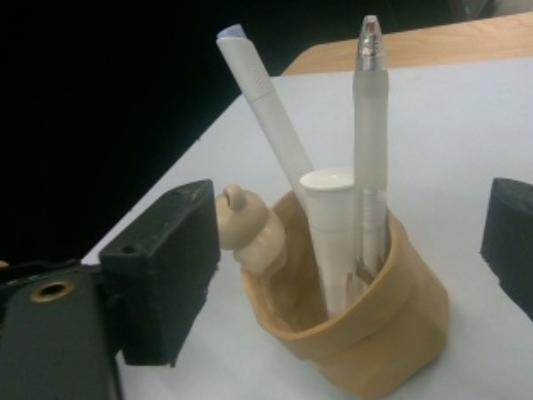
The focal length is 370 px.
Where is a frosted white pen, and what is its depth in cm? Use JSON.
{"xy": [239, 50], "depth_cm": 14.0}
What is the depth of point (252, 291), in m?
0.146
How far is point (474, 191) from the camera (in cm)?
21.9
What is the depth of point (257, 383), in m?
0.206
